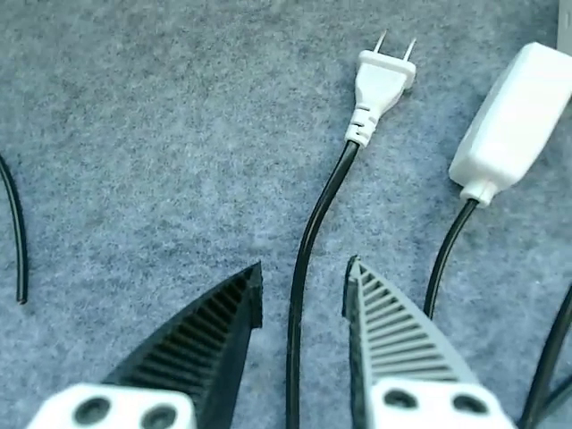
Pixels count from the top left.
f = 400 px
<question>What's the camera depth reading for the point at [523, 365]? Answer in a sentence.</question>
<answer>Seen from the camera, the point at [523, 365] lies at a depth of 136 mm.</answer>
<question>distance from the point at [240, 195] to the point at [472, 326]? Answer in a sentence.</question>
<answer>The point at [472, 326] lies at a distance from the point at [240, 195] of about 97 mm.</answer>
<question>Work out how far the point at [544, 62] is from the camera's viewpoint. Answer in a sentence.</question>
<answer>From where the picture was taken, the point at [544, 62] is about 132 mm away.</answer>
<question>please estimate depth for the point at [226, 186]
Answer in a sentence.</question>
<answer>In this image, the depth of the point at [226, 186] is roughly 163 mm.</answer>
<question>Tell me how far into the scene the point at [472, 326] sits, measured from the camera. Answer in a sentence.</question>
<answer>The point at [472, 326] appears at a camera distance of 141 mm.</answer>
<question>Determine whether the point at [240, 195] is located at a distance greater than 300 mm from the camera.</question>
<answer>No.</answer>
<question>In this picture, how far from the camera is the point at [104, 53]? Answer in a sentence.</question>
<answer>Seen from the camera, the point at [104, 53] lies at a depth of 184 mm.</answer>
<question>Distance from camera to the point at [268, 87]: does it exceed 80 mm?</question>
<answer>Yes.</answer>
